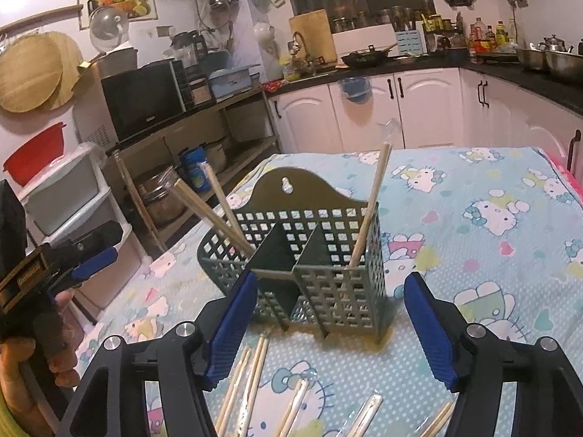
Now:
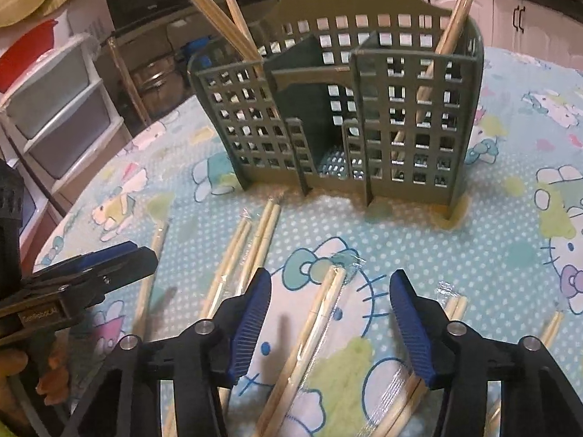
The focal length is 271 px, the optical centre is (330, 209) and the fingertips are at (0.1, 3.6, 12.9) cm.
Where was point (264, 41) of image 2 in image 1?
[246, 222]
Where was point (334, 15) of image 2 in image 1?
[289, 209]
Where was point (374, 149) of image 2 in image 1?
[321, 310]
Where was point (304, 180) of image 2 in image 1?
[282, 323]
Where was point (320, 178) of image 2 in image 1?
[292, 323]
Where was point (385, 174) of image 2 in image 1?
[331, 321]
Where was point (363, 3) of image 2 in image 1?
[307, 200]
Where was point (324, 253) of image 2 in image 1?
[296, 371]
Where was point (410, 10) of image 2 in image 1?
[339, 206]
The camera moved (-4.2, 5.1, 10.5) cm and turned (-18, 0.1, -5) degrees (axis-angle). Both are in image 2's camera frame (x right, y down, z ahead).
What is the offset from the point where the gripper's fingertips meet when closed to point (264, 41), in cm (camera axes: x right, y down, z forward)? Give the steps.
Match in image 1: (246, 222)
Lens distortion: too large to triangulate
Depth by eye ~ 18.7 cm
Right of the camera ~ -5.5 cm
Down from the camera ~ -13.9 cm
Offset = (right, down, depth) - fingertips = (-5.5, -13.9, 18.7) - (0.1, 3.6, 12.9) = (-5.6, -17.5, 5.8) cm
Between the fingers? no
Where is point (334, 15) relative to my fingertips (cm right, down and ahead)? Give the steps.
Match in image 1: (289, 209)
Lens distortion: too large to triangulate
Depth by eye ~ 15.9 cm
Right of the camera ~ 0.3 cm
Down from the camera ~ -14.0 cm
Offset = (right, down, depth) - fingertips = (0.3, -14.0, 15.9) - (0.1, 3.6, 12.9) = (0.2, -17.6, 3.0) cm
Between the fingers? no
